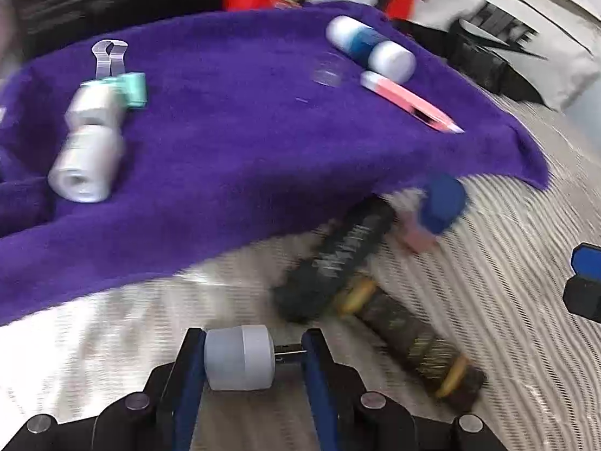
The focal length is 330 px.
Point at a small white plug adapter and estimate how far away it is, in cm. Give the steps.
Position in the image: (239, 359)
Opposite edges: (254, 325), (254, 391)
Apparent size = 391 - 325 = 66 px
Actual size ≈ 2.2 cm
Depth = focal length · actual size / apparent size = 330 · 2.2 / 66 = 11.0 cm
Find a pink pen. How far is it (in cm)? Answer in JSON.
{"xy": [411, 101], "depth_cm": 20.9}
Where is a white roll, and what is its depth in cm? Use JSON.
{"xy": [85, 169], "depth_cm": 14.2}
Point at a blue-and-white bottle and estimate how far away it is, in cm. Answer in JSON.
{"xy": [370, 47], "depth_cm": 22.4}
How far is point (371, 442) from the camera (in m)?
0.068
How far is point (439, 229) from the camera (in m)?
0.133
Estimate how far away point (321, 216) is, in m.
0.156
